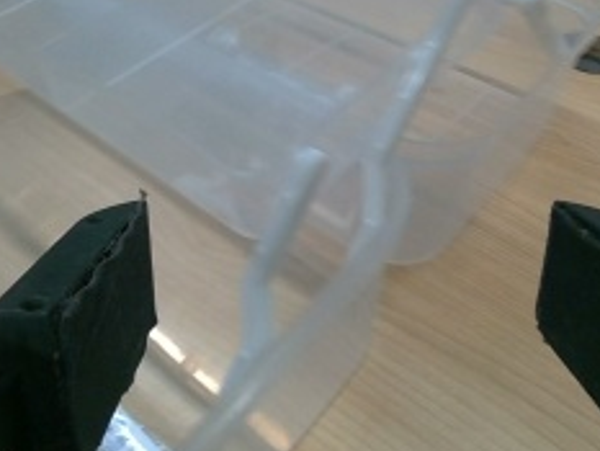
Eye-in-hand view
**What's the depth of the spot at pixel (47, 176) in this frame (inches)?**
The spot at pixel (47, 176) has a depth from the camera of 13.0 inches.

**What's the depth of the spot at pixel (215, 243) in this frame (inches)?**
The spot at pixel (215, 243) has a depth from the camera of 11.6 inches.

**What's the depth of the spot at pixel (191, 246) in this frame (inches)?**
The spot at pixel (191, 246) has a depth from the camera of 11.6 inches.

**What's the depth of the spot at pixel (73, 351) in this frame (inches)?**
The spot at pixel (73, 351) has a depth from the camera of 2.7 inches.

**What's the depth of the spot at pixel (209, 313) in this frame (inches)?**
The spot at pixel (209, 313) has a depth from the camera of 10.7 inches.

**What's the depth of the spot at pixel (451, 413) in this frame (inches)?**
The spot at pixel (451, 413) has a depth from the camera of 9.4 inches.

